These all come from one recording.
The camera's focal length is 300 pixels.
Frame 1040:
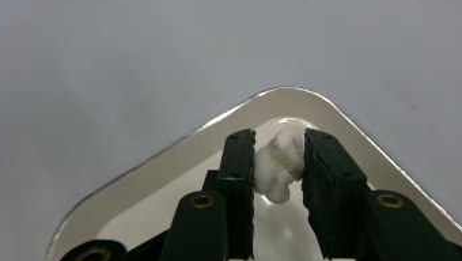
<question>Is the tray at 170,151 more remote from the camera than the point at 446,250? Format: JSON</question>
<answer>{"value": true}</answer>
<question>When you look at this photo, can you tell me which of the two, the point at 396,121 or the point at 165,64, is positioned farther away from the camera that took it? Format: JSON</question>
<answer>{"value": "point at 165,64"}</answer>
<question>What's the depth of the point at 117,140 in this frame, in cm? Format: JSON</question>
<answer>{"value_cm": 17.3}</answer>
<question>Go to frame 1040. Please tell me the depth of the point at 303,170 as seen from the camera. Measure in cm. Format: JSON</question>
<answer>{"value_cm": 9.4}</answer>
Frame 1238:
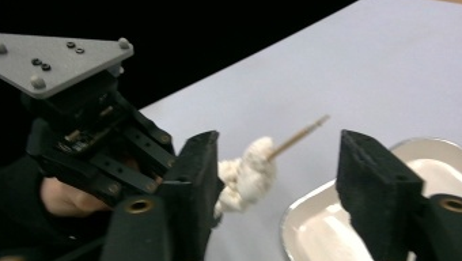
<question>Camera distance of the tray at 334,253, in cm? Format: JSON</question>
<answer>{"value_cm": 20.2}</answer>
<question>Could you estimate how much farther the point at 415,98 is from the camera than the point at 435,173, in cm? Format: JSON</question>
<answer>{"value_cm": 6.9}</answer>
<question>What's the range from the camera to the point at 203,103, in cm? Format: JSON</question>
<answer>{"value_cm": 45.1}</answer>
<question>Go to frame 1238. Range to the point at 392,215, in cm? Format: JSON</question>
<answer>{"value_cm": 6.7}</answer>
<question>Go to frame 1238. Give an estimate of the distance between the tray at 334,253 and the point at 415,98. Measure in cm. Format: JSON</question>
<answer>{"value_cm": 18.3}</answer>
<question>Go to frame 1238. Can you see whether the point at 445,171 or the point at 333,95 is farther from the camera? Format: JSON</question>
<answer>{"value": "point at 333,95"}</answer>
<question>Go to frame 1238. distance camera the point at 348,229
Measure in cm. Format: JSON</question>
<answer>{"value_cm": 21.1}</answer>
